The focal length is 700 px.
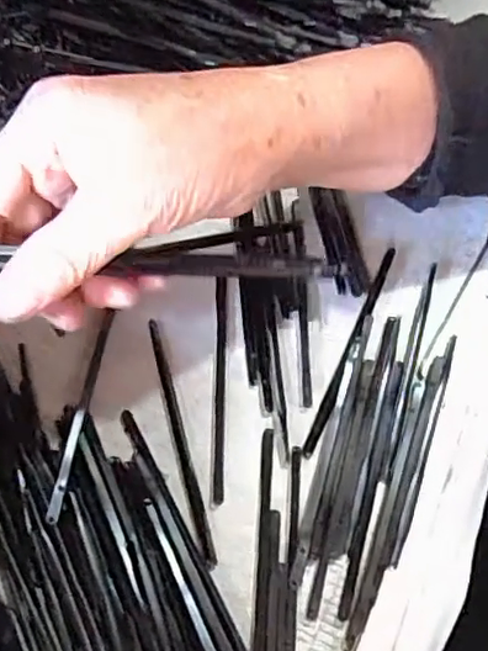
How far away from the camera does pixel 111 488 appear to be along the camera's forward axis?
0.815ft

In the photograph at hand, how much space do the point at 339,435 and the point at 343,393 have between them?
17mm

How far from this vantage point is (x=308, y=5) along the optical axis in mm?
354

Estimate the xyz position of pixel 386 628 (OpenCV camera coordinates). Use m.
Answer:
(0.045, 0.097, 0.228)

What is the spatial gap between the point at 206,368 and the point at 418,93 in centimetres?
12.4

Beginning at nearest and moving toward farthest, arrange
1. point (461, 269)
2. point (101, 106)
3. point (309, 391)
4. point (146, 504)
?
point (101, 106), point (146, 504), point (309, 391), point (461, 269)

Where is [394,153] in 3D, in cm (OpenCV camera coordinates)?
(5.4, -6.1, 26.4)

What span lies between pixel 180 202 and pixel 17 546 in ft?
0.429

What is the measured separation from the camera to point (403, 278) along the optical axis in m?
0.302

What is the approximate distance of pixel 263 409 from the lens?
269 mm

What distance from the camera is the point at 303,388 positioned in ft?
0.903

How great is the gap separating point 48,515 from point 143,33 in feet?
0.779

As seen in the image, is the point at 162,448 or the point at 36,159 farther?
the point at 162,448

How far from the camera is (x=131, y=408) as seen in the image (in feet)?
0.886

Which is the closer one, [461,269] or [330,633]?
[330,633]

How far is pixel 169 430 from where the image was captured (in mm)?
266

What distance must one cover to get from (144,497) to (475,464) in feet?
0.394

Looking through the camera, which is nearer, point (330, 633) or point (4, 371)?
point (330, 633)

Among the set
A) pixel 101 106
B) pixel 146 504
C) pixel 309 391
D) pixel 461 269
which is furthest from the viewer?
pixel 461 269

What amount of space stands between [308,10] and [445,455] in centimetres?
22.1

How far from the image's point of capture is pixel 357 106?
0.243 m

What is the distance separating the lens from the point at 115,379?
0.903 feet

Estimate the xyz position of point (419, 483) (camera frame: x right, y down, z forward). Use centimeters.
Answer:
(6.2, 5.7, 25.7)
